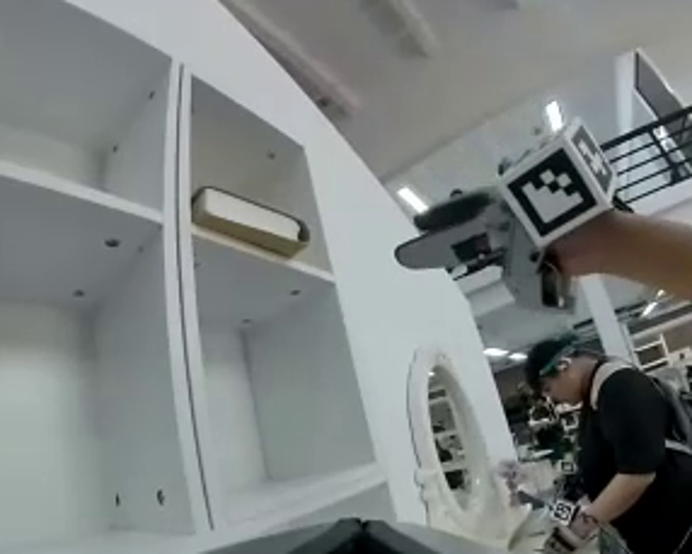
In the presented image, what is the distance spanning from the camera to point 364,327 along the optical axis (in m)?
1.11

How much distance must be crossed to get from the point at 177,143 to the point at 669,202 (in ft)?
14.95

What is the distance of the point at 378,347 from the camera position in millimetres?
1139

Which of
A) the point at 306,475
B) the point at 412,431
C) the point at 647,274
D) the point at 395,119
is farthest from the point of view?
the point at 395,119

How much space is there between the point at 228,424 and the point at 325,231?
37.1 cm

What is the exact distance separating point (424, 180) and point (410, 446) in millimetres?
5000

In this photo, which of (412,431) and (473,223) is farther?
(412,431)

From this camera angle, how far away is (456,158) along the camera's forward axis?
17.508 feet

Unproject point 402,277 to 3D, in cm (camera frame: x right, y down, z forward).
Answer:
(24.7, -0.3, 158.9)

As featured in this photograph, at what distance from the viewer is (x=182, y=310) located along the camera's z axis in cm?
34.1

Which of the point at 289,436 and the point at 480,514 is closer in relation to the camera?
the point at 289,436

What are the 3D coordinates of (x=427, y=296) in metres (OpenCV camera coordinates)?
(0.394, 0.088, 1.754)

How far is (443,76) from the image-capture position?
183.85 inches

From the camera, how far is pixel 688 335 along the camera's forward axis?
5166mm

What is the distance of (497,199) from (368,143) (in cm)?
513.8

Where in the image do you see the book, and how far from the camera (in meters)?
(248,221), 0.440 meters

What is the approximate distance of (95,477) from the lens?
0.36m

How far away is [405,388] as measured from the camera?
116.8 cm
